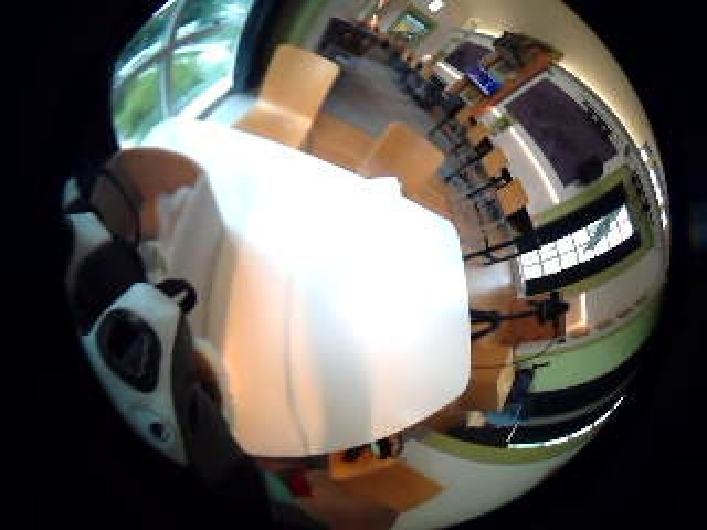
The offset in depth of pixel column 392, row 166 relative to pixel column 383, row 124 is -5.1 feet.
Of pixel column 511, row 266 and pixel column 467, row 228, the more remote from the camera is pixel column 511, row 266.
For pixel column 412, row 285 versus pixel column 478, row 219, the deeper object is pixel column 478, row 219.
